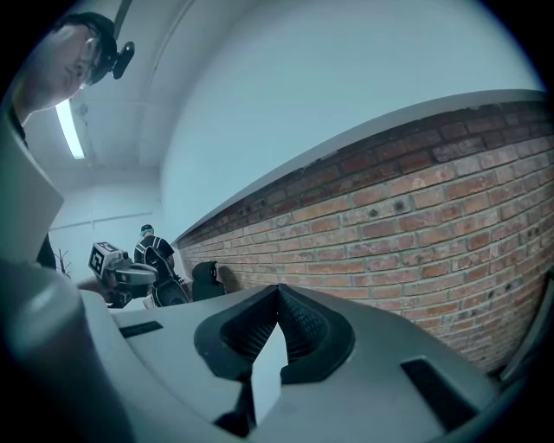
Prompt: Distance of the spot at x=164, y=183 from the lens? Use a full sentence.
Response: Relative to the camera, the spot at x=164, y=183 sits at a depth of 169.8 cm.

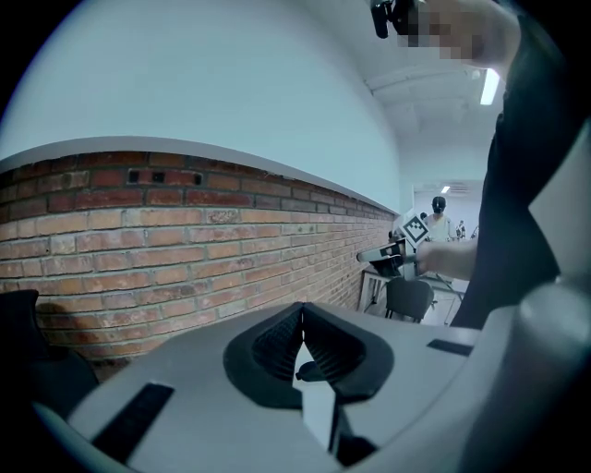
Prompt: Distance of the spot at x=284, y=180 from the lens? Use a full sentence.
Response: Relative to the camera, the spot at x=284, y=180 sits at a depth of 59.7 cm.

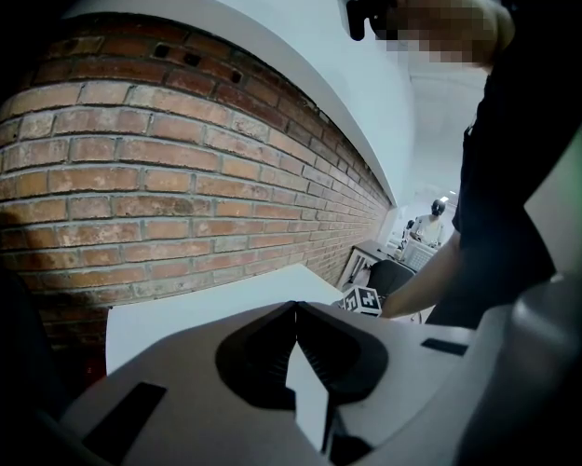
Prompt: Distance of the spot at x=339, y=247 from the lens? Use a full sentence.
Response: Relative to the camera, the spot at x=339, y=247 sits at a depth of 114.3 cm.

